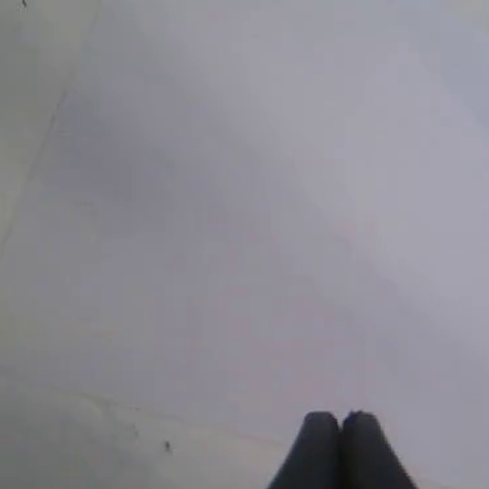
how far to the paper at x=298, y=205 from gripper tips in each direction left 1.5 centimetres, up 1.3 centimetres, forward 14.7 centimetres
